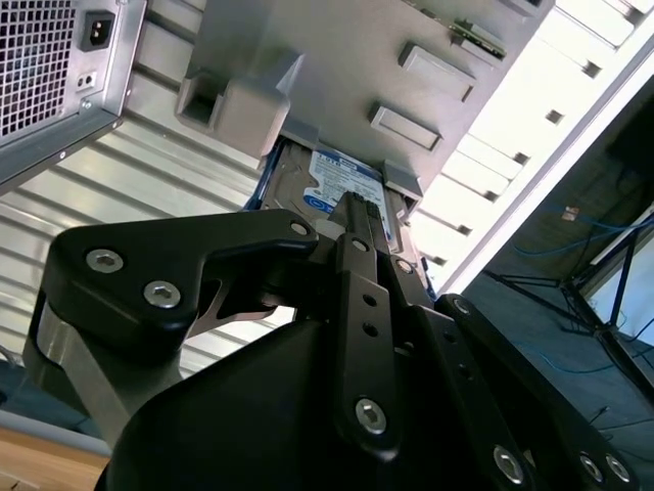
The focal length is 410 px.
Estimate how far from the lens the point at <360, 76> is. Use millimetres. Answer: The camera is 302 millimetres from the point at <360, 76>.
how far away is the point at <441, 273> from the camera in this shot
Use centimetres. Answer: 40.5 centimetres.
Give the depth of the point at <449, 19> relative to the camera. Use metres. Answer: It's 0.280 metres away.
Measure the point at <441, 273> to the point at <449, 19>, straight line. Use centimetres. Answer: roughly 22.7 centimetres
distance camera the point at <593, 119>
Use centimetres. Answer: I'd estimate 32.1 centimetres.
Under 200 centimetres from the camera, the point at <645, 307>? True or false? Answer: True.
